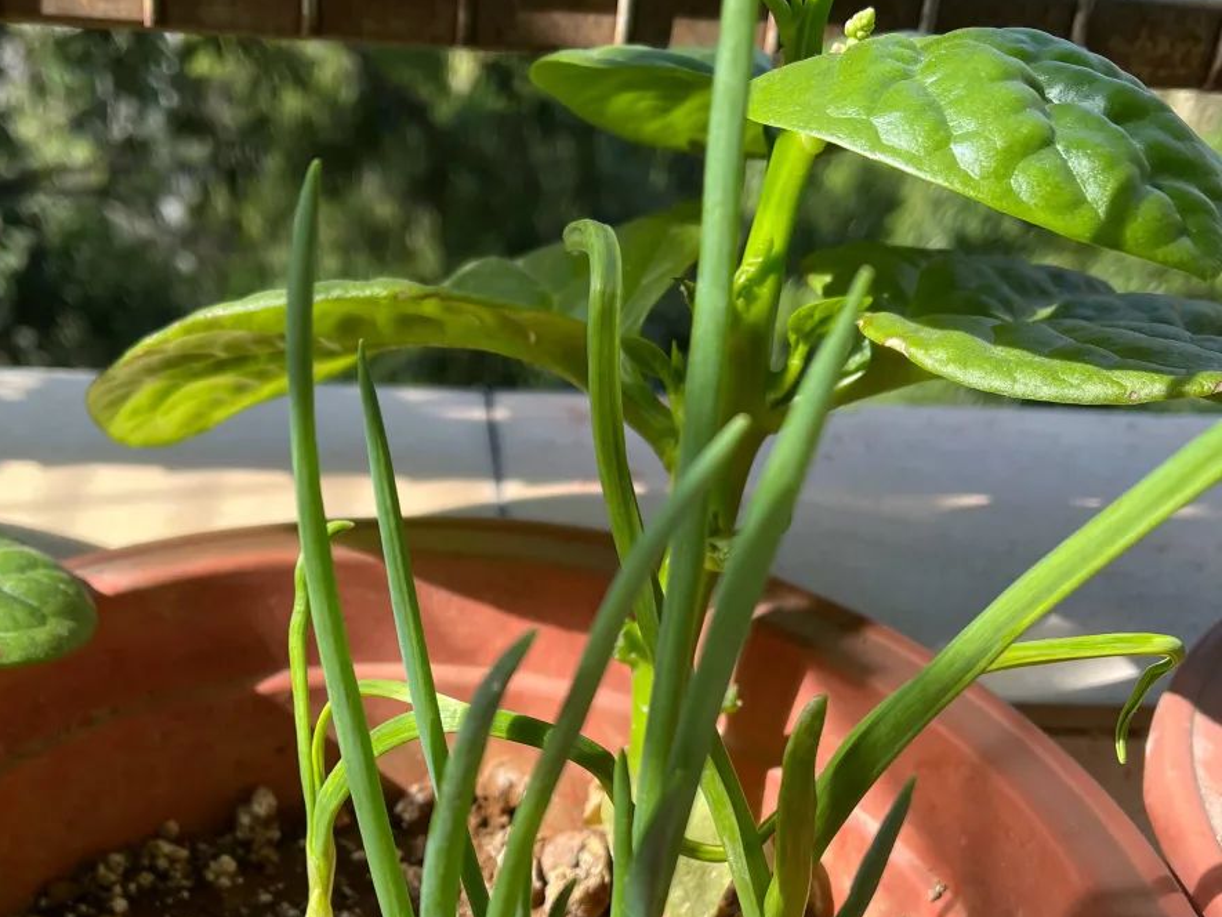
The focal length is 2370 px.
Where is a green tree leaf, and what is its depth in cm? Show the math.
Location: (343, 316)
Endpoints: (89, 391), (652, 347)
Size in the image = √((652 - 89)² + (391 - 347)²) = 565 px
Physical size ≈ 11.2 cm
Depth = focal length · physical size / size in the image = 2370 · 11.2 / 565 = 47.0 cm
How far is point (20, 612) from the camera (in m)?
0.463
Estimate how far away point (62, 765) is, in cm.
51.5
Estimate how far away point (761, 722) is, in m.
0.508
